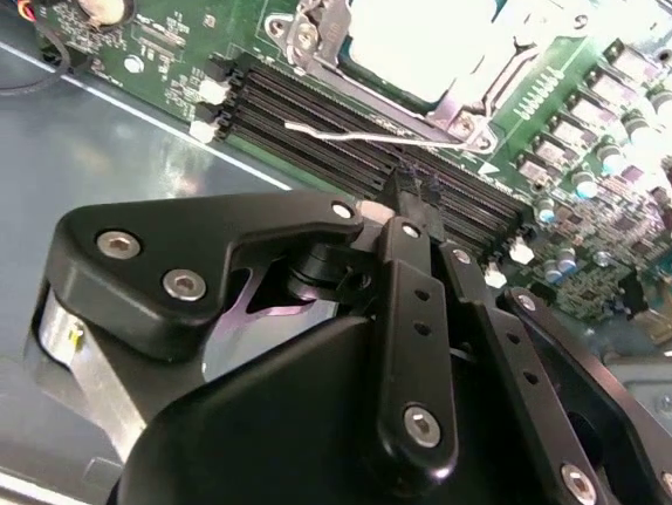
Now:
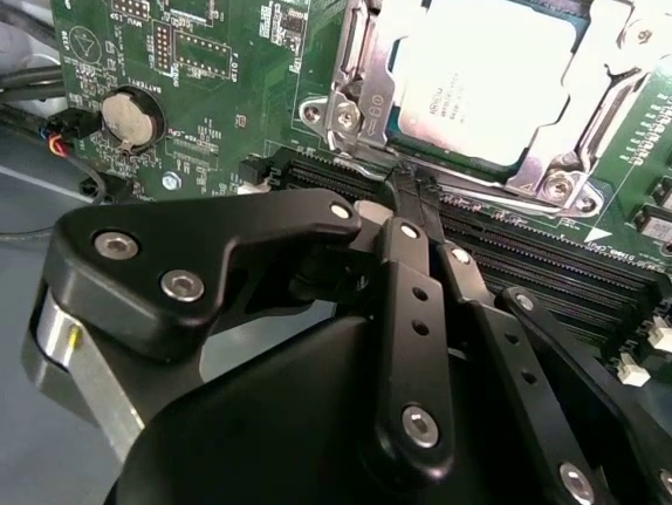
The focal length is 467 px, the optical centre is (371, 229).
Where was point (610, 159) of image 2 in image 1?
[506, 111]
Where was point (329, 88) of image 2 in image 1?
[295, 9]
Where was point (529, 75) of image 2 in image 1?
[457, 33]
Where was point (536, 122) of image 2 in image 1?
[456, 71]
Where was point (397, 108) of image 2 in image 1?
[350, 38]
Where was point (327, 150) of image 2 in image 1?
[284, 62]
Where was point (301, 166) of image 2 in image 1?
[259, 72]
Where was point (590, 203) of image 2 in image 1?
[487, 143]
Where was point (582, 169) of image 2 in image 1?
[484, 114]
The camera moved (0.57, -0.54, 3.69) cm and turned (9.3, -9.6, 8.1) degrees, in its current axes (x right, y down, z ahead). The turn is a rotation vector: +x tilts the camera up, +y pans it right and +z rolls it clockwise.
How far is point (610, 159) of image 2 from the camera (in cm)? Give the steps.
Match in image 1: (506, 111)
Lens distortion: small
Corrected for the turn = (506, 111) rotated by (-9.3, 9.6, -8.1) degrees = (576, 160)
Shift in x = 576 - 610 = -34 px
Pixels from centre = 576 - 371 = 205 px
Depth = (focal length · move right - pixels from centre · move ahead) / shift = (467 · 0.57 - 205 · 3.69) / (-34) = (266.19 - 756.45) / (-34) = -490.26 / (-34) = 14.4 cm
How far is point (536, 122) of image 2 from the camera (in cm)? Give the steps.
Match in image 1: (456, 71)
Lens distortion: small
Corrected for the turn = (456, 71) rotated by (-9.3, 9.6, -8.1) degrees = (516, 131)
Shift in x = 516 - 536 = -20 px
Pixels from centre = 516 - 371 = 145 px
Depth = (focal length · move right - pixels from centre · move ahead) / shift = (467 · 0.57 - 145 · 3.69) / (-20) = (266.19 - 535.05) / (-20) = -268.86 / (-20) = 13.4 cm
